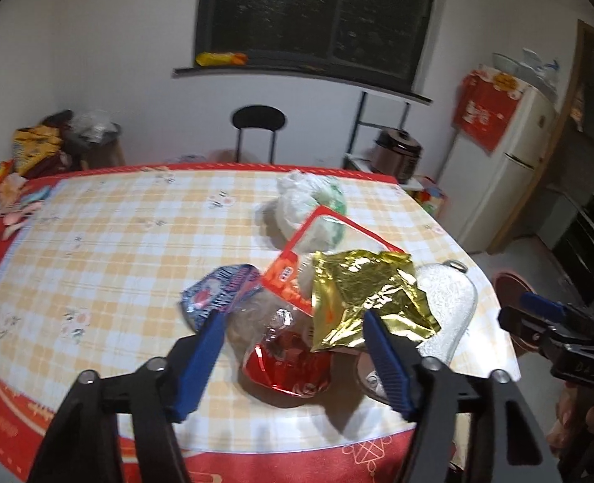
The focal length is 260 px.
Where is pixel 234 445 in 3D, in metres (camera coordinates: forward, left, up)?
(0.217, 0.070, -0.230)

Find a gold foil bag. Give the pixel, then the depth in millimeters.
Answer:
[366, 299], 212 millimeters

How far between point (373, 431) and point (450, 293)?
0.195 metres

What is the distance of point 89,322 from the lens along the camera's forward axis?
0.282 m

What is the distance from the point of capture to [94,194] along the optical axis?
0.498m

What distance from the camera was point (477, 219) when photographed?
1432 mm

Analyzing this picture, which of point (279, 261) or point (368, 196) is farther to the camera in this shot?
point (368, 196)

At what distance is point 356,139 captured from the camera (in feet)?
5.005

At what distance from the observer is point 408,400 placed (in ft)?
0.205

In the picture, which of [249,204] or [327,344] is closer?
[327,344]

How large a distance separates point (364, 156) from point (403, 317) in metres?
1.577

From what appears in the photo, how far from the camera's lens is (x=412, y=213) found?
0.593m

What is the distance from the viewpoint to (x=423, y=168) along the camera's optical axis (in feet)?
5.948

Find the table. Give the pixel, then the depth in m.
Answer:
(107, 240), 0.403 m

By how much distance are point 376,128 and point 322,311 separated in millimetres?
1582

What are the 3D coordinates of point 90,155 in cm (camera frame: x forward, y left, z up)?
(98.7, 110.5, 47.4)

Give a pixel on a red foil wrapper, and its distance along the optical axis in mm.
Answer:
(290,366), 270 mm

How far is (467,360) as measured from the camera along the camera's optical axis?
1.053 ft

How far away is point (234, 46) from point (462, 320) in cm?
148.6

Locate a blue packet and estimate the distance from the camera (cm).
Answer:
(220, 290), 34.7 cm

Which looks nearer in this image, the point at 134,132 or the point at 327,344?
the point at 327,344
